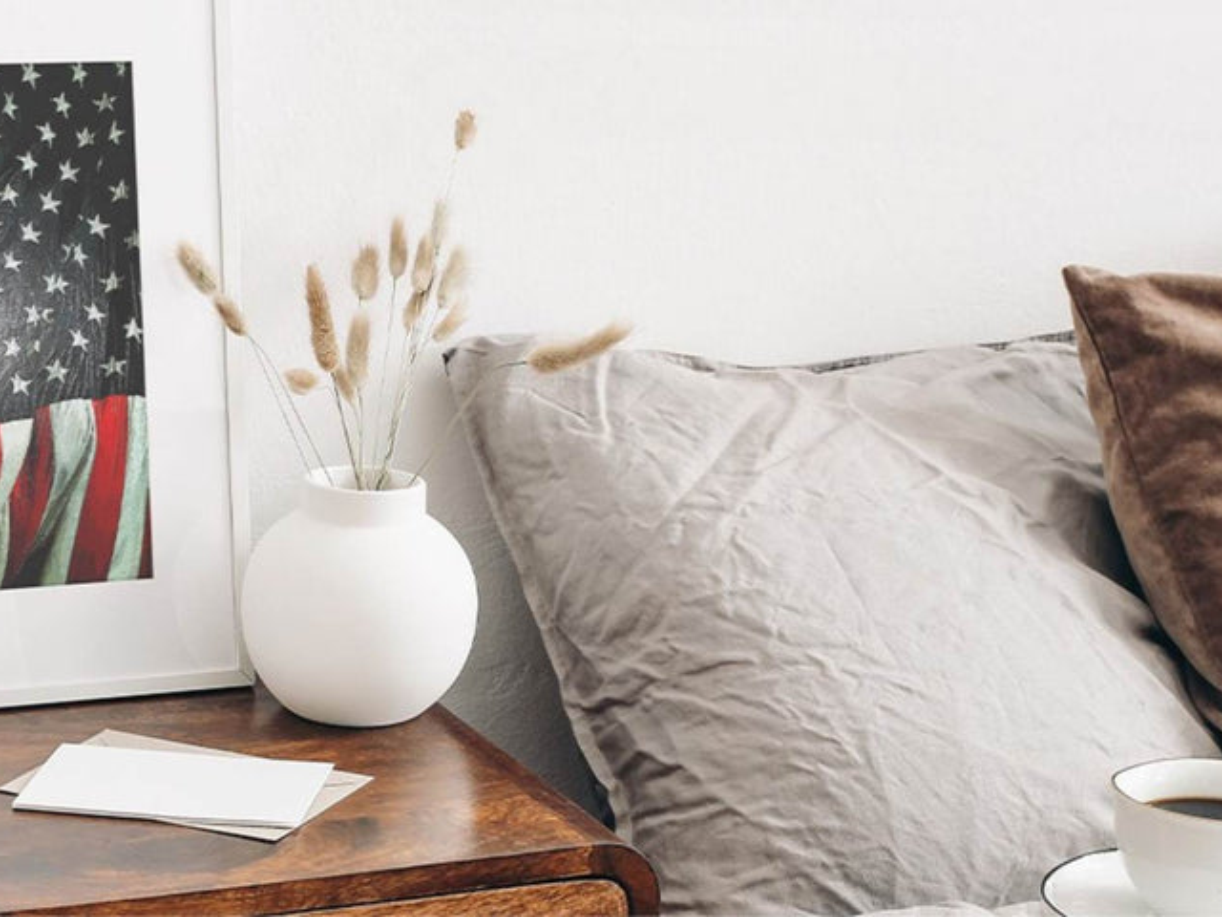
the white ceramic vase at column 358, row 602 distance from viewpoint: 5.4 ft.
the white envelope at column 270, row 835 camera range: 5.0 ft.
the wooden nightstand at column 63, row 862 depth: 4.8 ft.
depth at the gray pillow at column 831, row 614: 5.6 ft.
the spot at pixel column 970, row 277 depth estimate: 6.6 ft.
the spot at pixel column 300, row 717 range from camera: 5.6 ft.
nearest pick (the spot at pixel column 961, row 602, the spot at pixel column 1209, row 218): The spot at pixel column 961, row 602.
Euclidean distance the white ceramic vase at column 358, row 602 to the gray pillow at column 831, row 614: 0.8 ft.
